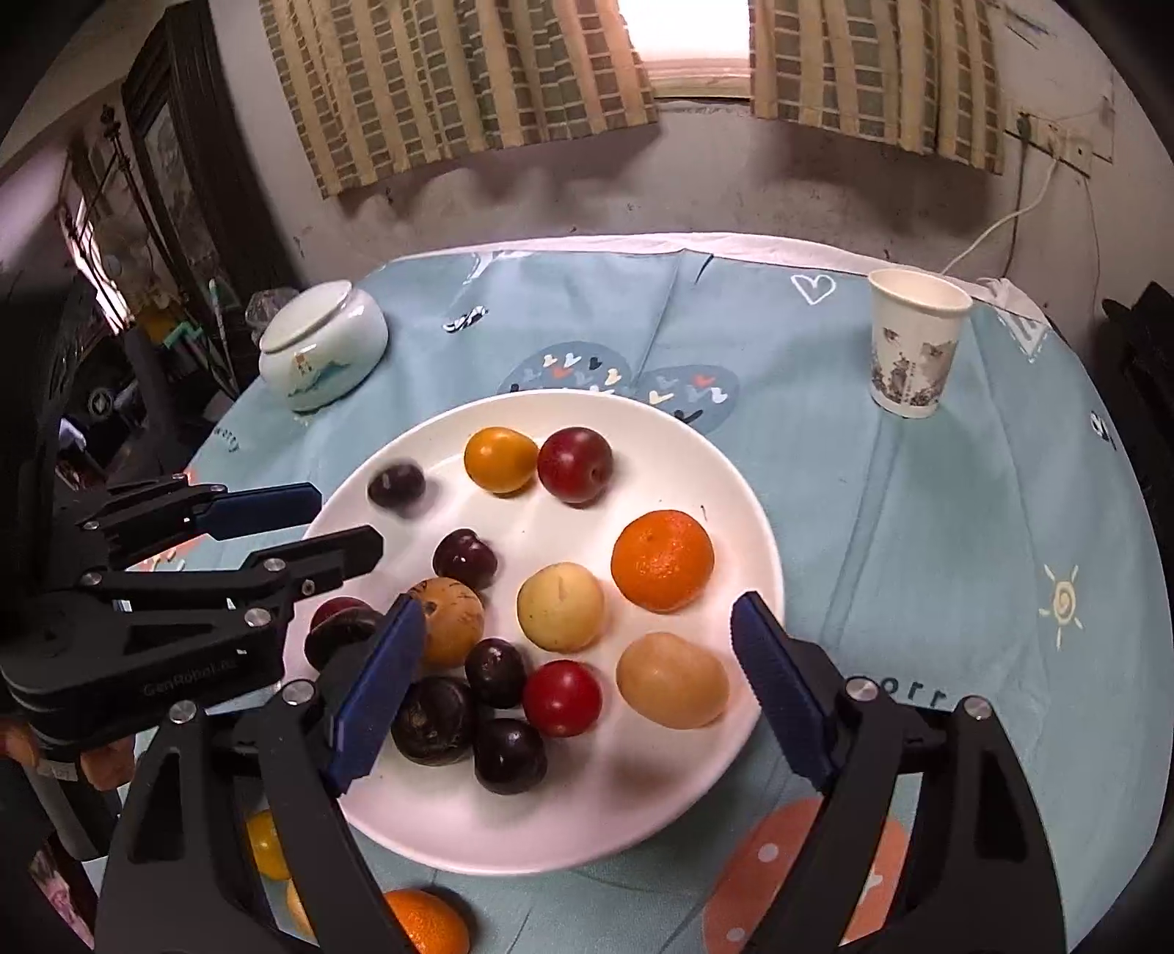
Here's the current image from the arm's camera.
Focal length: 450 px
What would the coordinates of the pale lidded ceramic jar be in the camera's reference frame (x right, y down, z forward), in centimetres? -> -22.0, -10.5, 33.0
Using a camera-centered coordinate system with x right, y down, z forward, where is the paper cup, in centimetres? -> 19.1, -7.9, 19.8
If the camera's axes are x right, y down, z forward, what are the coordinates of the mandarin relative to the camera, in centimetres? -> 3.2, 3.3, 17.4
